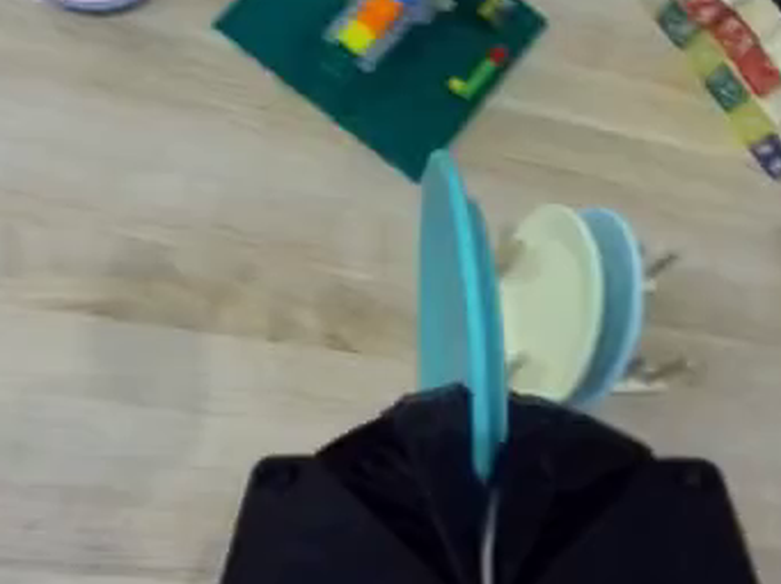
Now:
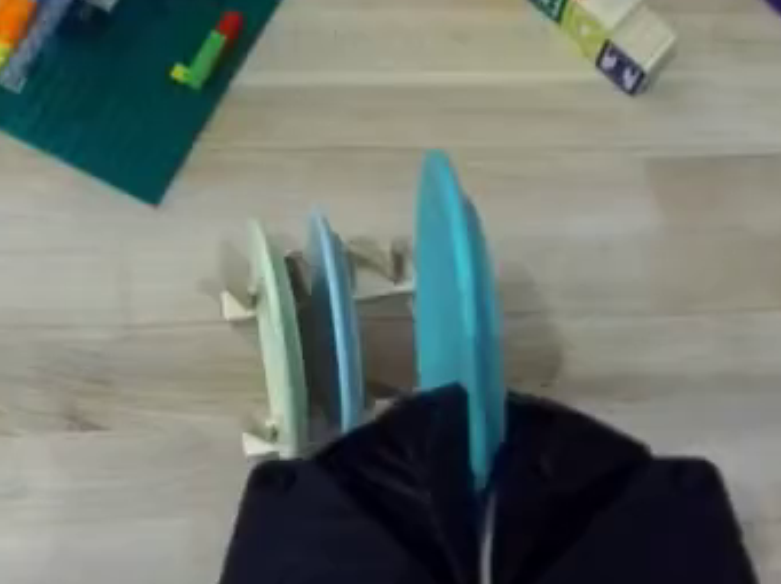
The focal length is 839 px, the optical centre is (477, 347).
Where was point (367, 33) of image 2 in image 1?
[587, 85]
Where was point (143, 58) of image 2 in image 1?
[424, 67]
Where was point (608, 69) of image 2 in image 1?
[761, 155]
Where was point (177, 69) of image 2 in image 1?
[453, 81]
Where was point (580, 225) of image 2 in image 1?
[725, 267]
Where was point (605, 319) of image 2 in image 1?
[736, 341]
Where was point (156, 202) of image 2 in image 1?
[416, 179]
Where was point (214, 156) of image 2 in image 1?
[464, 154]
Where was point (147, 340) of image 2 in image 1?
[398, 287]
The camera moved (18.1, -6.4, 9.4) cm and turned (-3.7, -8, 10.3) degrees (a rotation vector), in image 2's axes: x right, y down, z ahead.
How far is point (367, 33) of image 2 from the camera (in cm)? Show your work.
Match in image 1: (587, 85)
Lens distortion: small
With the camera's turn undone = (587, 85) rotated by (3.7, 8, -10.3) degrees = (656, -10)
Disparity in x = 656 - 367 = 289 px
Pixels from centre = 656 - 477 = 179 px
Depth = (focal length · move right - pixels from centre · move ahead) / disparity = (839 · 18.1 - 179 · 9.4) / 289 = (15185.9 - 1682.6) / 289 = 13503.3 / 289 = 46.7 cm
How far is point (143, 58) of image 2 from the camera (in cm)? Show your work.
Match in image 1: (424, 67)
Lens distortion: small
With the camera's turn undone = (424, 67) rotated by (3.7, 8, -10.3) degrees = (486, 10)
Disparity in x = 486 - 143 = 343 px
Pixels from centre = 486 - 477 = 9 px
Depth = (focal length · move right - pixels from centre · move ahead) / disparity = (839 · 18.1 - 9 · 9.4) / 343 = (15185.9 - 84.6) / 343 = 15101.3 / 343 = 44.0 cm
